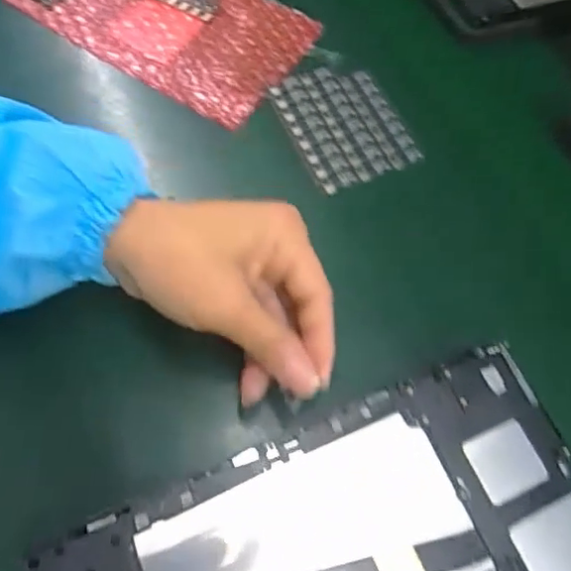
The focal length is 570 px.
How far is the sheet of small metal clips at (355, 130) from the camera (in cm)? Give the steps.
Opposite edges: (306, 66), (372, 181)
Real size ≈ 8.8 cm
Size in pixels = √((372 - 306)² + (181 - 66)²) = 133 px
Distance from the camera = focal length · real size / size in pixels = 570 · 8.8 / 133 = 37.7 cm
